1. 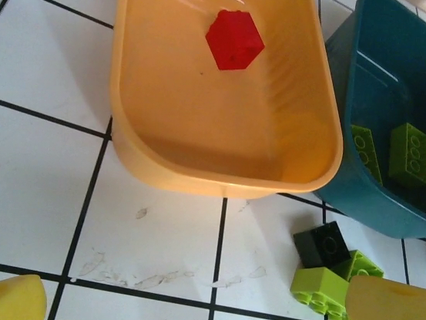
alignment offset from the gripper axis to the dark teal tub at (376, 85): right: 22 cm, then up: 1 cm
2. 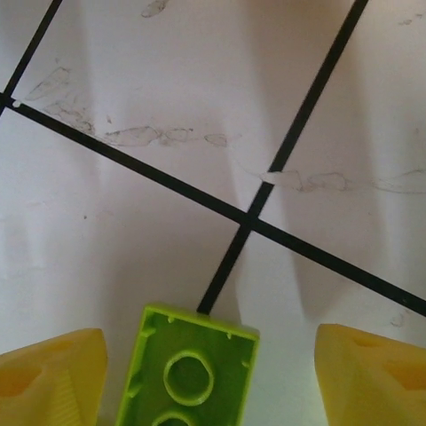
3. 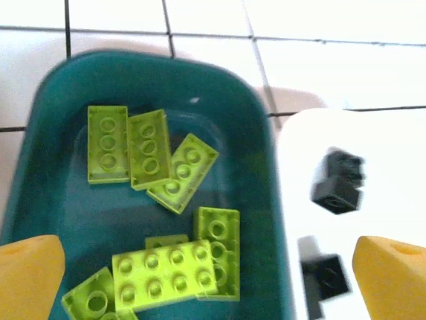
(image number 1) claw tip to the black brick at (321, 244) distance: 17 cm
